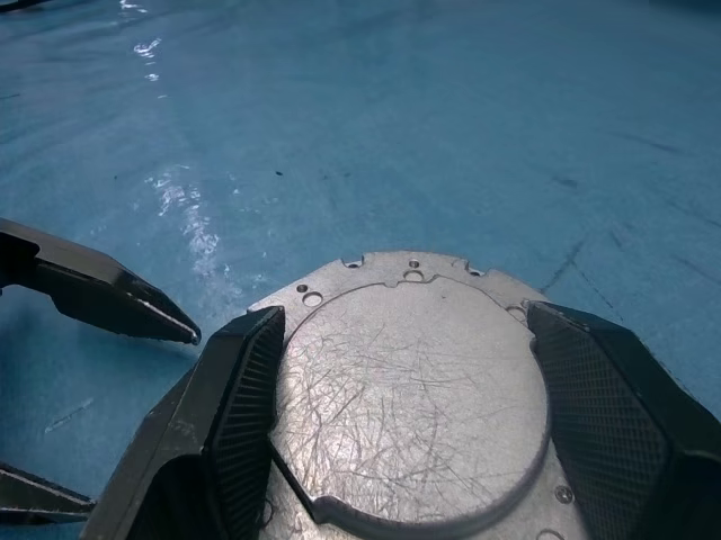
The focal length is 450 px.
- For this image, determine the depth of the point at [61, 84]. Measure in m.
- about 0.358 m
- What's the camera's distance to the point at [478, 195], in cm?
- about 21.2 cm
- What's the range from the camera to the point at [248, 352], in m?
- about 0.082 m
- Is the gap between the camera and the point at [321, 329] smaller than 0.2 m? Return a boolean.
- true
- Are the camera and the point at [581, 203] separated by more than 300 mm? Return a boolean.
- false
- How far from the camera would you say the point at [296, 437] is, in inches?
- about 3.3 in
